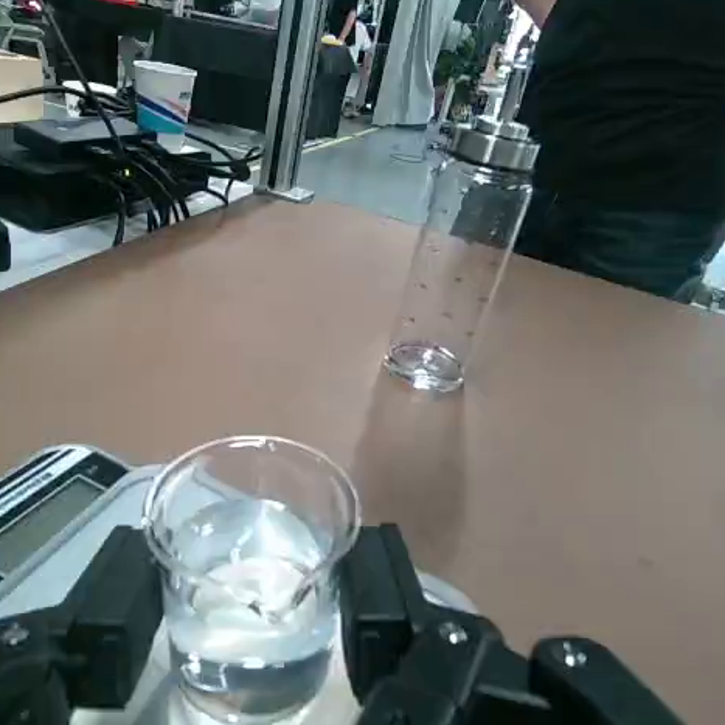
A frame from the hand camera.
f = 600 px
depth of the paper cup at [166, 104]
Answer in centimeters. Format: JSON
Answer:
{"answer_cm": 67.1}
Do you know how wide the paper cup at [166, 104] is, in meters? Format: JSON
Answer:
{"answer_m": 0.056}
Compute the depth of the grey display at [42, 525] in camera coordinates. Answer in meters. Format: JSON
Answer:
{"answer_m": 0.233}
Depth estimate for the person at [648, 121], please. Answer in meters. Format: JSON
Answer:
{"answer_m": 0.748}
